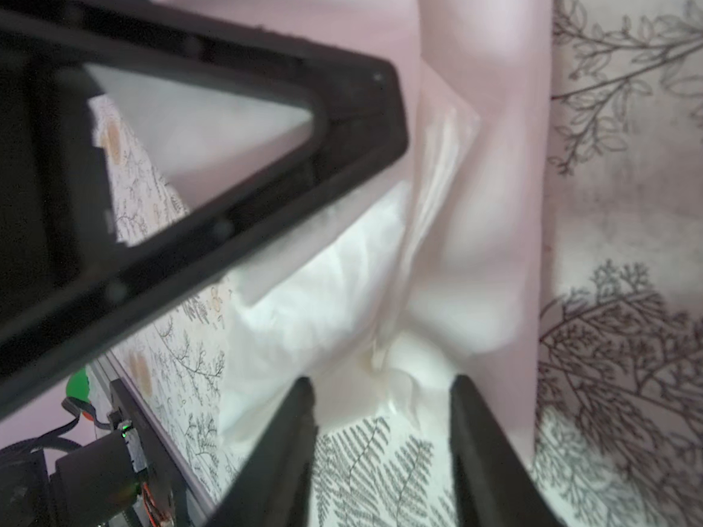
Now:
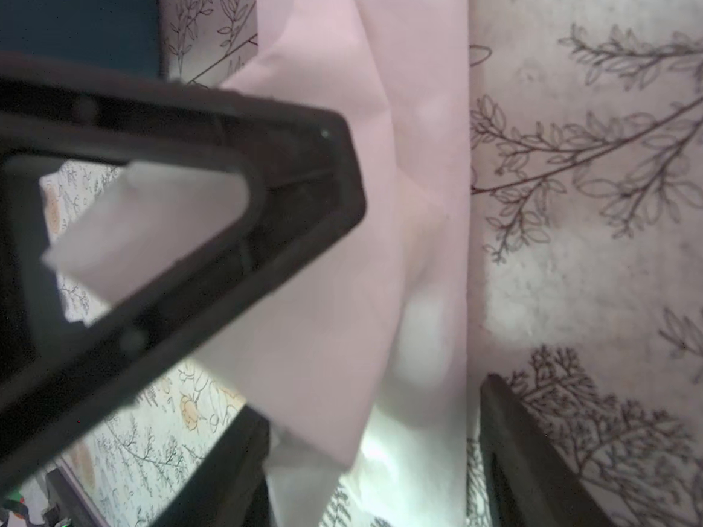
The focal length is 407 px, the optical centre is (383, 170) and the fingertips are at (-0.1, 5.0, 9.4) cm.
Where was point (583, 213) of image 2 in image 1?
[669, 117]
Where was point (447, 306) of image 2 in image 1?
[505, 223]
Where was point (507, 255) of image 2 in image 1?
[575, 166]
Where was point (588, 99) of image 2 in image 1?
out of view
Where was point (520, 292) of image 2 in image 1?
[587, 205]
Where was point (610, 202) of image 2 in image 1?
out of view
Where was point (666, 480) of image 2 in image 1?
out of view
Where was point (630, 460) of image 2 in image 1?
[698, 380]
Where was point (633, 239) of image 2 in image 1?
out of view
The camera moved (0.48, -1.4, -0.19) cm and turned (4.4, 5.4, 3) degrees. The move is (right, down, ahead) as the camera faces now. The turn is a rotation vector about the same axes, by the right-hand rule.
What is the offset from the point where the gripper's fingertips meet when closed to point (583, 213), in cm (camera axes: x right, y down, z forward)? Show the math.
In image 1: (669, 117)
Lens distortion: small
Without the rotation = (669, 117) rotated by (-4.4, -5.4, -3) degrees = (611, 138)
Disparity in y = 138 - 213 = -75 px
Pixels from centre = 138 - 170 = -32 px
Depth = (focal length * move down - pixels from centre * move ahead) / disparity = (407 * (-1.4) - (-32) * (-0.19)) / (-75) = (-569.8 - 6.08) / (-75) = -575.88 / (-75) = 7.7 cm
Right of the camera = (x - centre x) * depth / focal length = (583 - 383) * 7.7 / 407 = 3.8 cm
Down from the camera = (y - centre y) * depth / focal length = (213 - 170) * 7.7 / 407 = 0.8 cm
Offset = (right, down, depth) - fingertips = (3.8, 0.8, 7.7) - (-0.1, 5.0, 9.4) = (3.9, -4.2, -1.7) cm
Would closing now pinch that exact spot? no
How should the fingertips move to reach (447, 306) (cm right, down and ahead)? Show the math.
In image 1: (505, 223)
Lens distortion: small, but non-square pixels can throw off triangulation
Depth ≈ 9.7 cm
Right of the camera ≈ 1.5 cm
Down from the camera ≈ 3.0 cm
Offset = (right, down, depth) - fingertips = (1.5, 3.0, 9.7) - (-0.1, 5.0, 9.4) = (1.6, -2.0, 0.3) cm
Would closing now pinch that exact spot? maybe
